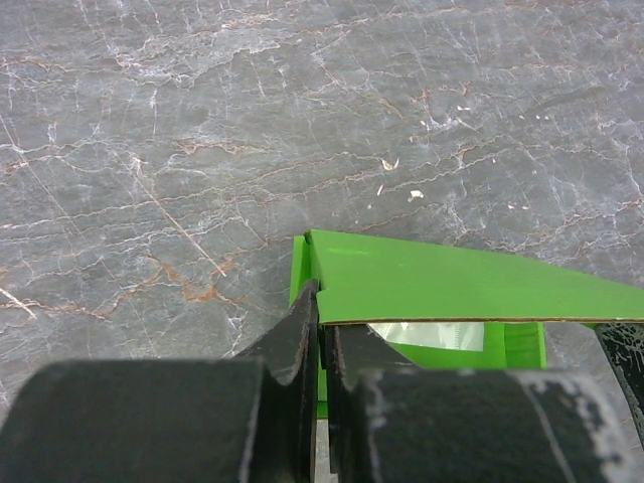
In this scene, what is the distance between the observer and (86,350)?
0.184 m

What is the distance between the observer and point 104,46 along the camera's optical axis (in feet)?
0.748

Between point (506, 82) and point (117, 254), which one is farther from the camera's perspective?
point (506, 82)

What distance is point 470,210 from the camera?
245 millimetres

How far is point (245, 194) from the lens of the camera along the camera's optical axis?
0.220 metres

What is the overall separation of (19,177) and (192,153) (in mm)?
86

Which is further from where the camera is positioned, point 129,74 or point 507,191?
point 507,191

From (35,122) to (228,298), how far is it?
0.461 ft

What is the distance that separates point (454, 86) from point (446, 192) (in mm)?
82

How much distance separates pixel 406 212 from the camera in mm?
236

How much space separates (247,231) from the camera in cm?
21.4

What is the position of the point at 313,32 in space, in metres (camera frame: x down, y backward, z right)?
(-0.139, -0.259, -0.010)

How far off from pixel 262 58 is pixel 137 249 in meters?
0.139

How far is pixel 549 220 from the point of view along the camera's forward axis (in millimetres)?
254

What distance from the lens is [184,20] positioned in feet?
0.798

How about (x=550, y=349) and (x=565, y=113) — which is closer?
(x=550, y=349)

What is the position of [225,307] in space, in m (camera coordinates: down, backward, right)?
(0.033, -0.201, -0.052)

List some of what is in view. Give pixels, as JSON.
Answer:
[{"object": "paper box", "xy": [443, 282]}]
